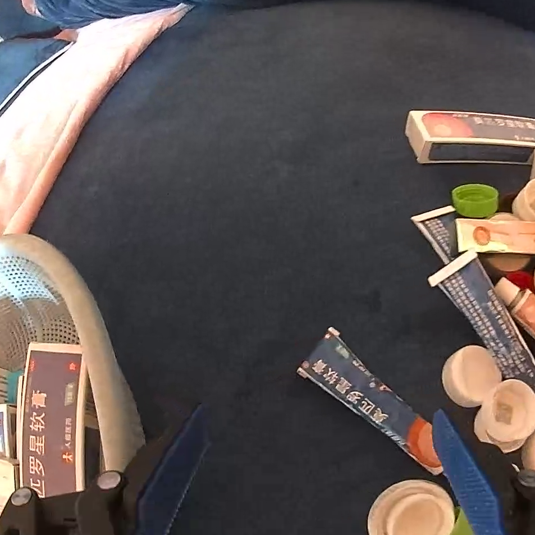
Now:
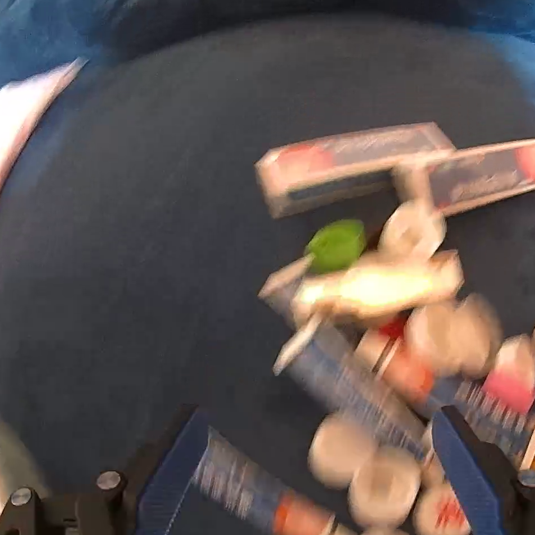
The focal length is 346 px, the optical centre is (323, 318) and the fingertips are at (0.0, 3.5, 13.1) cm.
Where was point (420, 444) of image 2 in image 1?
out of view
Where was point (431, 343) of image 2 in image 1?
out of view
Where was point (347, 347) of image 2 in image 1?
[490, 283]
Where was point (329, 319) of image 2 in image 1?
[477, 256]
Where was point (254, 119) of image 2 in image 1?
[386, 83]
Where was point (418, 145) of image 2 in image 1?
out of view
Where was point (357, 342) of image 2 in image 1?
[496, 281]
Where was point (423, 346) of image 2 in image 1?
out of view
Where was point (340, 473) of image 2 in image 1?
[472, 393]
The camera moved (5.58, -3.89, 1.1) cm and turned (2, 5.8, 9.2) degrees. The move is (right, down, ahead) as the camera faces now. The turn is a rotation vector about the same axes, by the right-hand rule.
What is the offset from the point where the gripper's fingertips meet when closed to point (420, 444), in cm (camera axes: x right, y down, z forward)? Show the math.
In image 1: out of view, so can't triangulate
Estimated depth ≈ 15.4 cm
Right of the camera ≈ 4.7 cm
Down from the camera ≈ 6.0 cm
From the fingertips = (right, down, depth) - fingertips = (4.7, 6.0, 15.4) - (0.0, 3.5, 13.1) = (4.7, 2.5, 2.3) cm
Between the fingers? no
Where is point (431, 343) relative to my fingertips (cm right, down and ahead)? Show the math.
In image 1: out of view, so can't triangulate
Estimated depth ≈ 16.5 cm
Right of the camera ≈ 5.4 cm
Down from the camera ≈ 1.2 cm
From the fingertips = (right, down, depth) - fingertips = (5.4, 1.2, 16.5) - (0.0, 3.5, 13.1) = (5.4, -2.3, 3.4) cm
Between the fingers? no
